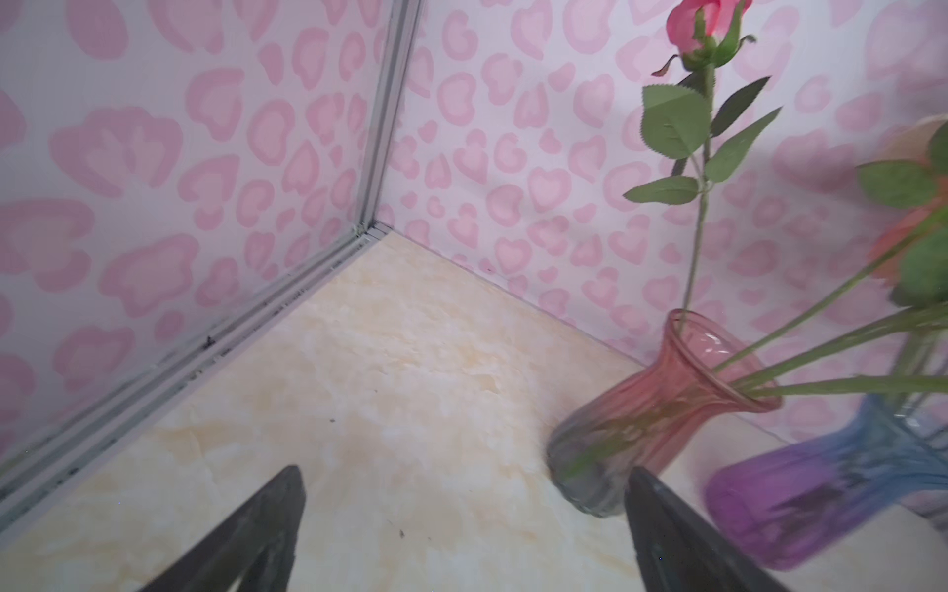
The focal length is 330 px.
Euclidean distance to the vase at pixel [640, 422] from fingertips: 27 centimetres
